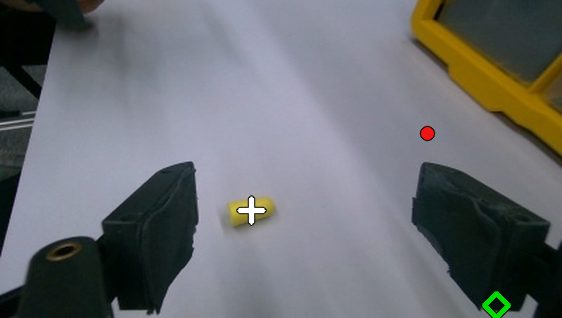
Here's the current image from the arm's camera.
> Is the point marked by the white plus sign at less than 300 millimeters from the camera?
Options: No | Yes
Yes
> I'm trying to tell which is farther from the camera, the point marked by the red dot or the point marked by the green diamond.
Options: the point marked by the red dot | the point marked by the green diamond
the point marked by the red dot
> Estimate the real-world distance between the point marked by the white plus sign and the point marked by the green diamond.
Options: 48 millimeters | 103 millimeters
103 millimeters
